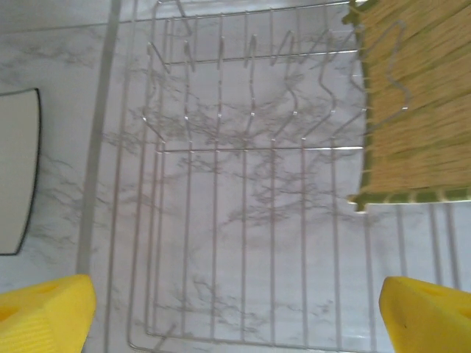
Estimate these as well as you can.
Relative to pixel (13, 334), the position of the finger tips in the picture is higher.
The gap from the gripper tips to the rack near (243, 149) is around 25 centimetres.
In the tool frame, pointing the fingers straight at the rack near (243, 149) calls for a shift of 1 centimetre to the right and 4 centimetres down.
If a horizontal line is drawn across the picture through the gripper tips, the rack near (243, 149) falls above it.
